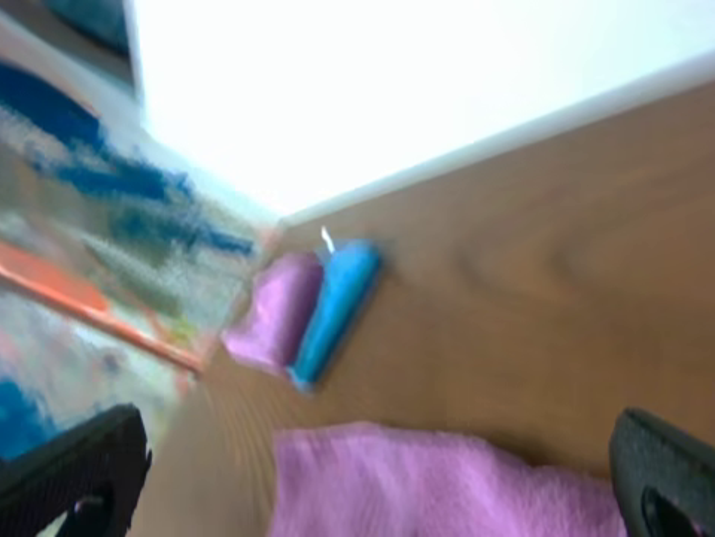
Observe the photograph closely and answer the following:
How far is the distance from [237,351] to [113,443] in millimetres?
434

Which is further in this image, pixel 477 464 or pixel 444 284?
pixel 444 284

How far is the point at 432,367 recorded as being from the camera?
0.957ft

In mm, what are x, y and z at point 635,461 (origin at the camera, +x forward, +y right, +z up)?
(84, 50, -35)

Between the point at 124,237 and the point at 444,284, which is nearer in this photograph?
the point at 444,284

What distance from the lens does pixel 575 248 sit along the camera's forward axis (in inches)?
9.28

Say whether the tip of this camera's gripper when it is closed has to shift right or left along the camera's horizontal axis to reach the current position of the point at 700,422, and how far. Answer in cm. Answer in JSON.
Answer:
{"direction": "right", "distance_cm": 10.6}

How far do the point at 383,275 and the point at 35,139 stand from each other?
1057mm

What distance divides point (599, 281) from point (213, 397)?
65.6 cm

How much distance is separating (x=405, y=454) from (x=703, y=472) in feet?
0.714

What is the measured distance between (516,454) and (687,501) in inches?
5.68

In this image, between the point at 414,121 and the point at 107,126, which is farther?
the point at 107,126

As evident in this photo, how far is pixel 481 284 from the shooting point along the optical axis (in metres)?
0.289

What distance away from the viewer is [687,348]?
164 mm

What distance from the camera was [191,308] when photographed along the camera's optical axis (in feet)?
3.998

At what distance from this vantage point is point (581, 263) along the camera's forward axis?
22.7 cm

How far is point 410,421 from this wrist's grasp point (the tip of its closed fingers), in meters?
0.198

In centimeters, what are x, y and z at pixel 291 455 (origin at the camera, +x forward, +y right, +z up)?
(39.8, -5.4, -15.3)

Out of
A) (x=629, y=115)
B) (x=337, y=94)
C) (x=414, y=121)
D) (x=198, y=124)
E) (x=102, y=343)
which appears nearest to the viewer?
(x=629, y=115)

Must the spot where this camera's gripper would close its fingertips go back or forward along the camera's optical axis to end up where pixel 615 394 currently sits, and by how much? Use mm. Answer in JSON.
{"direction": "forward", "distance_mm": 84}

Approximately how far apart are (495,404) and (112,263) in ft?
3.734

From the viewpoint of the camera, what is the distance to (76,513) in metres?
0.080

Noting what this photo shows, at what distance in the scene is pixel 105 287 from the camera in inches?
45.59

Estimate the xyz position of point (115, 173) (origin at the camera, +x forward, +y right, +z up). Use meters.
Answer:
(1.164, -0.575, 0.225)

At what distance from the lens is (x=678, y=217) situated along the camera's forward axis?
0.192m

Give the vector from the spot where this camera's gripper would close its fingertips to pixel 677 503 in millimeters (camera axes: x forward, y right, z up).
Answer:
(-22, 47, -2)

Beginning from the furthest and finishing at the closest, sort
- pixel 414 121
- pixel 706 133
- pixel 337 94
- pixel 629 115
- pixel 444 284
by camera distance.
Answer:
pixel 337 94
pixel 414 121
pixel 444 284
pixel 629 115
pixel 706 133
